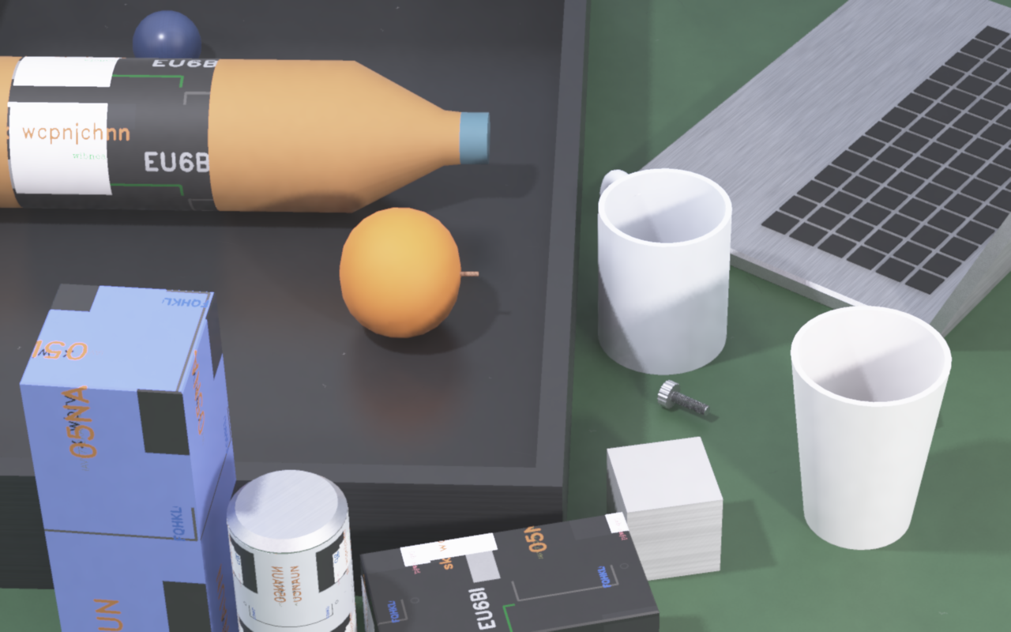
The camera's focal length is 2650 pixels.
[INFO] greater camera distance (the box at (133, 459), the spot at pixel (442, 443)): spot at pixel (442, 443)
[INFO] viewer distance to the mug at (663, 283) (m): 1.40
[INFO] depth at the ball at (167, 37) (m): 1.64
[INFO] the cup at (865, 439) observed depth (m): 1.27
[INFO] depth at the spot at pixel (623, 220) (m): 1.45
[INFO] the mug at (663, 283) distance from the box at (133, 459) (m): 0.36
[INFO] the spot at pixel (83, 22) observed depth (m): 1.72
